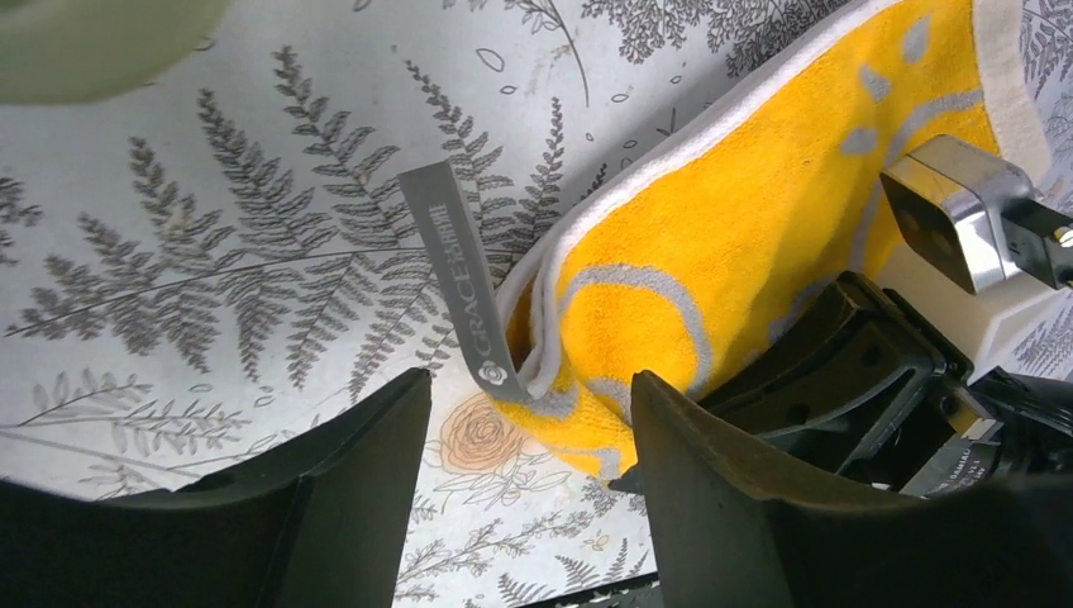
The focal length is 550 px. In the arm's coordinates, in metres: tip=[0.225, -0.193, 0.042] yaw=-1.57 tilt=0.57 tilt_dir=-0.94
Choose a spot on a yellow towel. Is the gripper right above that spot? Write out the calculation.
Yellow towel: at (661, 285)
Spot straight below the gripper: (509, 355)
Offset right in the picture ≈ 0.064 m
Offset up in the picture ≈ 0.002 m
Picture right, in the arm's axes = (cos(yaw), sin(yaw)) = (cos(-1.57), sin(-1.57)) = (0.001, -1.000)
Picture up, in the arm's axes = (-sin(yaw), cos(yaw)) = (1.000, 0.001)
Move = offset right · picture right + offset up · picture up = 0.064 · (0.001, -1.000) + 0.002 · (1.000, 0.001) = (0.002, -0.064) m
Goal = tip + move = (0.225, -0.193) + (0.002, -0.064) = (0.227, -0.257) m
Distance to move = √(0.002² + (-0.064)²) = 0.064 m
Lined up (within 0.02 m)? 0.064 ≥ 0.02, so no
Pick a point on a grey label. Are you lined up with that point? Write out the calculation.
Grey label: at (430, 184)
Spot straight below the gripper: (509, 355)
Offset right in the picture ≈ -0.012 m
Offset up in the picture ≈ 0.046 m
Picture right, in the arm's axes = (cos(yaw), sin(yaw)) = (cos(-1.57), sin(-1.57)) = (0.001, -1.000)
Picture up, in the arm's axes = (-sin(yaw), cos(yaw)) = (1.000, 0.001)
Move = offset right · picture right + offset up · picture up = -0.012 · (0.001, -1.000) + 0.046 · (1.000, 0.001) = (0.046, 0.012) m
Goal = tip + move = (0.225, -0.193) + (0.046, 0.012) = (0.271, -0.181) m
Distance to move = √(0.046² + 0.012²) = 0.048 m
Lined up (within 0.02 m)? 0.048 ≥ 0.02, so no
